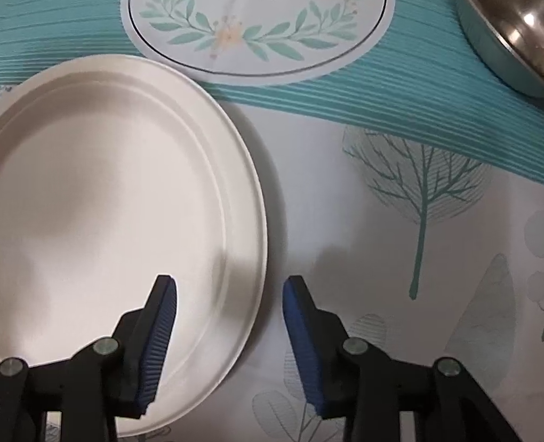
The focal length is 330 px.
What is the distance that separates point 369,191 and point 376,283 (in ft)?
0.16

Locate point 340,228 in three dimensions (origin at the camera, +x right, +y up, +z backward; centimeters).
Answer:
(3.5, -0.4, -16.6)

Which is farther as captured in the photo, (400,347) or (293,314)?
(400,347)

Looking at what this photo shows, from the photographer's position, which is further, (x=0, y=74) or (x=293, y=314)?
(x=0, y=74)

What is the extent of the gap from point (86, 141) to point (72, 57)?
0.08 meters

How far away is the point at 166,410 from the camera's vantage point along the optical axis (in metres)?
0.14

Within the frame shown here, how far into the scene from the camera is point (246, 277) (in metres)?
0.14

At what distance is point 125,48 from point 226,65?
0.07m

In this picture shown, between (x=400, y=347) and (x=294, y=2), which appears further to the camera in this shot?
(x=294, y=2)

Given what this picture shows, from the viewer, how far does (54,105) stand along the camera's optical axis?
0.16m

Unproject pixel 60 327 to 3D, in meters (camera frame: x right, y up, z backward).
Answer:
(-0.126, -0.068, -0.161)

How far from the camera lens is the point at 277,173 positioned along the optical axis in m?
0.17

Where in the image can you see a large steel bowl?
(520, 18)

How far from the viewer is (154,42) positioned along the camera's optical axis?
0.590 ft

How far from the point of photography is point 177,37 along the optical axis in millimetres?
180

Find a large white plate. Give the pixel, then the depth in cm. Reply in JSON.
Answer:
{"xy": [110, 226], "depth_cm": 16.7}

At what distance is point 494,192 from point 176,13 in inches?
9.35

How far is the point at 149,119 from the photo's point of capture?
16.6 centimetres

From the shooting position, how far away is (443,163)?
0.554ft
